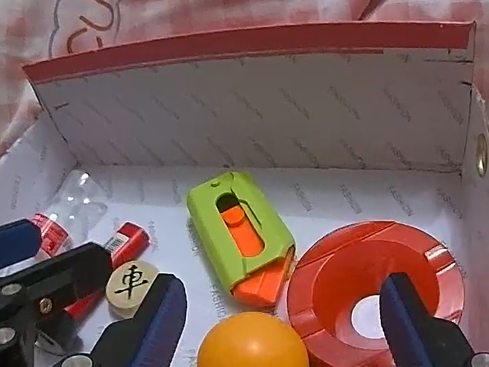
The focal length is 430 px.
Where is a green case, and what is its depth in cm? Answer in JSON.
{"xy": [232, 268], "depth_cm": 18.6}
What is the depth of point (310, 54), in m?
0.196
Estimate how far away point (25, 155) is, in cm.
25.3
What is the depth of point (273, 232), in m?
0.195
